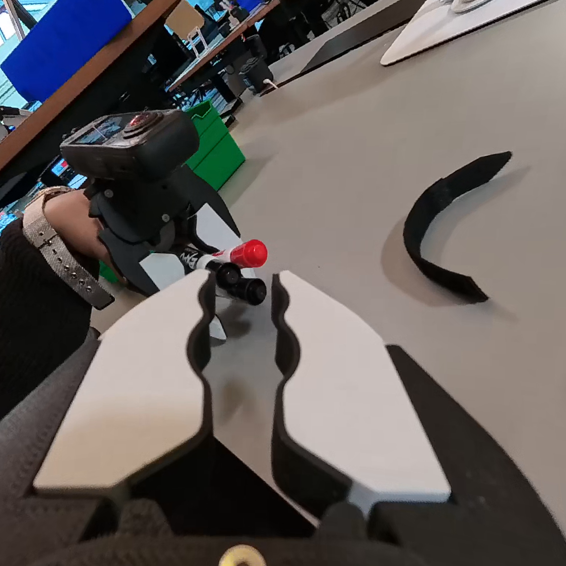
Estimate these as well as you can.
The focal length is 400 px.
- Taking depth into account, what's the distance between the green bin at [213, 147] and the black strap at [418, 221]?
A) 895mm B) 405mm C) 602mm D) 1331mm
- B
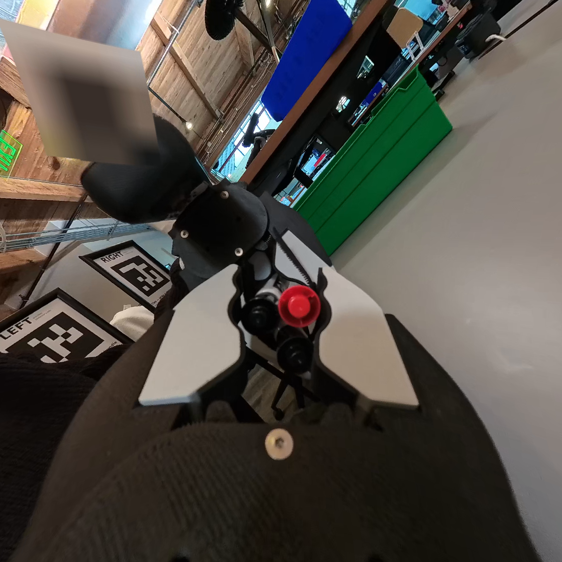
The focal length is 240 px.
- Taking depth into account, what's the distance between the pale grey floor at [456, 273] and the long wooden-edged table at [304, 127]?
A) 695mm B) 466mm
- A
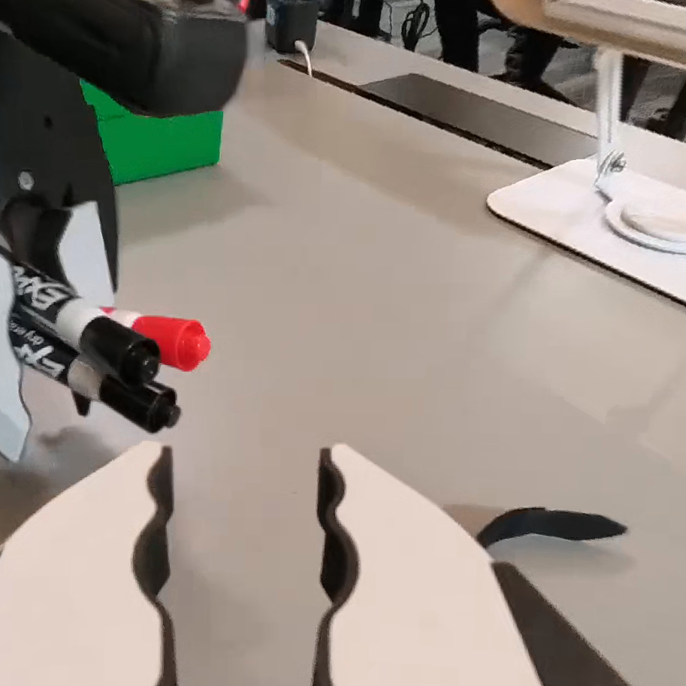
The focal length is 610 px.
- Taking depth into account, what's the distance between pixel [303, 282] and pixel [680, 186]?
A) 695mm B) 377mm
- B
